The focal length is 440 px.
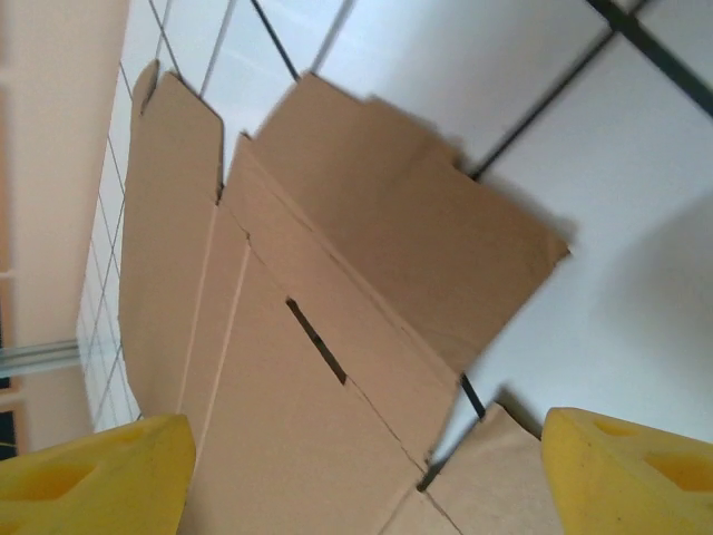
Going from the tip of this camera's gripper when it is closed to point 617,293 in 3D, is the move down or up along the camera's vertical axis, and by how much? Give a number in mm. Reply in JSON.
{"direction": "up", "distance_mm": 29}

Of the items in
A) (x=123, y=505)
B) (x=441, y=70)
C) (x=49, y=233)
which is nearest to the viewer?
(x=123, y=505)

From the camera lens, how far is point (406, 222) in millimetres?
163

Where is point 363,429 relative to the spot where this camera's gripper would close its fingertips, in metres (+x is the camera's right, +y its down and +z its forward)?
(0.001, 0.035, 0.101)

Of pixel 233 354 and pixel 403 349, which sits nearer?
pixel 403 349

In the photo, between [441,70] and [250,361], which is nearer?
[441,70]

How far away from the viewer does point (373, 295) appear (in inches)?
6.92

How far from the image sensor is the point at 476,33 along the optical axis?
0.138 m

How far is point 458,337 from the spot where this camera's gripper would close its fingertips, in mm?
59

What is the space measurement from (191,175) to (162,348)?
18.1 cm

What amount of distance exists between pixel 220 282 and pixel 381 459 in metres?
0.172

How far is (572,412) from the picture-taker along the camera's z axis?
8.4 centimetres

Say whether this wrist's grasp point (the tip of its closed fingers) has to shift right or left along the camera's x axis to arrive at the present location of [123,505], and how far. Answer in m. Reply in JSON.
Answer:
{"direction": "left", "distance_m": 0.039}

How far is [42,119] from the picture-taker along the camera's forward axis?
0.489 meters

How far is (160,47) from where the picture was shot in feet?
1.189

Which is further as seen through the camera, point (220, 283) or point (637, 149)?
point (220, 283)

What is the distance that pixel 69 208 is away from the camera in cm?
60.6

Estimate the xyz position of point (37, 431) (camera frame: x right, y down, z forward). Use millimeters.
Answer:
(-583, 292, 796)

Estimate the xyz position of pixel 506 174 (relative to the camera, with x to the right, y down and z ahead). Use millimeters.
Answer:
(46, -30, 133)

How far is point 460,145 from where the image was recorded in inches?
5.73

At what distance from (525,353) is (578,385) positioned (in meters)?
0.017

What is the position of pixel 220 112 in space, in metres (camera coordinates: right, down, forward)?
(-0.089, -0.104, 0.285)

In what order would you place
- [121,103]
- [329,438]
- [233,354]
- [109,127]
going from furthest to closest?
1. [109,127]
2. [121,103]
3. [233,354]
4. [329,438]

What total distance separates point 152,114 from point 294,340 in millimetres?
276

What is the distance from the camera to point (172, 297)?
1.261 feet

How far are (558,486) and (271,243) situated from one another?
0.187m
